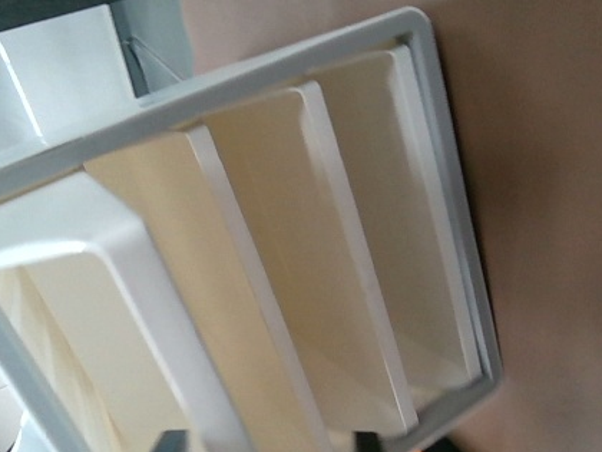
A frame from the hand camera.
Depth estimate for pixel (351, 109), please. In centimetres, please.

33.8 centimetres from the camera.

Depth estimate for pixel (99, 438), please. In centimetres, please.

29.0 centimetres from the camera.

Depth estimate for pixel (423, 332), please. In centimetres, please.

41.1 centimetres from the camera.

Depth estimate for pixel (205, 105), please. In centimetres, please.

28.0 centimetres from the camera.

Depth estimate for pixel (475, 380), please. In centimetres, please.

41.0 centimetres from the camera.

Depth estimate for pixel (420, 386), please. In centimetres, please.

40.9 centimetres from the camera.

